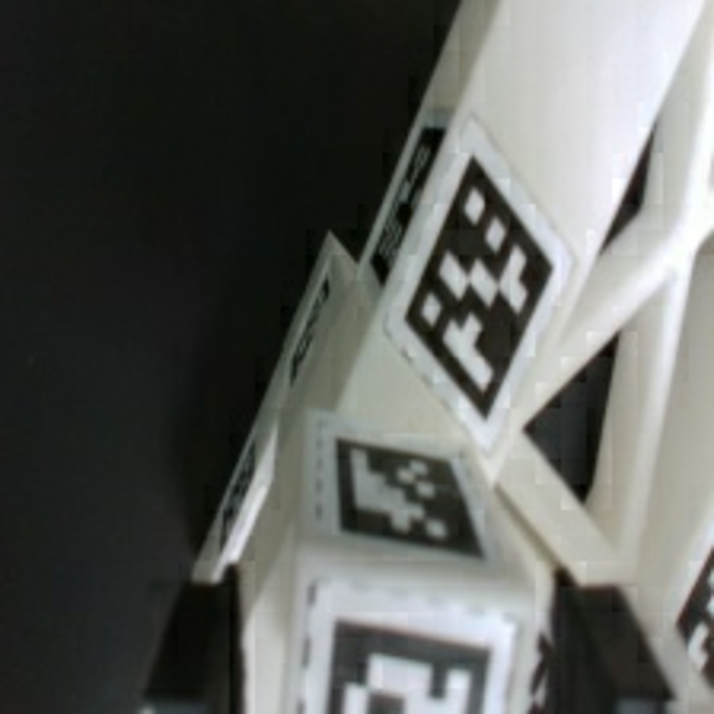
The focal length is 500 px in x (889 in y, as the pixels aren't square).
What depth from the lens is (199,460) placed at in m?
0.192

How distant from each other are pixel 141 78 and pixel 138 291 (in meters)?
0.041

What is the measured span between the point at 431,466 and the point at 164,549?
0.147m

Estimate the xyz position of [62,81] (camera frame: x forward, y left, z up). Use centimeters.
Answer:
(16.7, 9.9, 5.0)

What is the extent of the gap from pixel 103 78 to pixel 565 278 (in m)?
0.151

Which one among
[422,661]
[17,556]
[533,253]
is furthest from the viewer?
[17,556]

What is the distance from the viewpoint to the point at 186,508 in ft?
0.636

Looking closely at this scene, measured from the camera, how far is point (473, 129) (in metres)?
0.087

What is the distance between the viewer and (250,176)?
0.179 meters

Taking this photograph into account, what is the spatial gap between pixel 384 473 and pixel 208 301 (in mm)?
123

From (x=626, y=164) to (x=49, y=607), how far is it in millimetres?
209

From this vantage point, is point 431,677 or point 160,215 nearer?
point 431,677

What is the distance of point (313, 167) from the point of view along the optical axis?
0.594ft

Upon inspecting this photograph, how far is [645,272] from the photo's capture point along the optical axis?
0.108 m

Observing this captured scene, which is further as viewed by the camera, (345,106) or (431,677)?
(345,106)

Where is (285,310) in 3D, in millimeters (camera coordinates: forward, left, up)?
(188, 29, 9)

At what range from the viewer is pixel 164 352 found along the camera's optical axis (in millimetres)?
184

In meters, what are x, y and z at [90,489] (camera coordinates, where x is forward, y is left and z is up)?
(0.189, 0.101, -0.029)

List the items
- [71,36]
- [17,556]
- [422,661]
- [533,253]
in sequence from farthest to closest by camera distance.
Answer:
[17,556], [71,36], [533,253], [422,661]

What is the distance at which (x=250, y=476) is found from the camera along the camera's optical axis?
16.9 cm

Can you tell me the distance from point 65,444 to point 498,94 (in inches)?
6.71

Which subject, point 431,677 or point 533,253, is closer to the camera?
point 431,677

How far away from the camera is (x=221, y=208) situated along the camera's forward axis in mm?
179
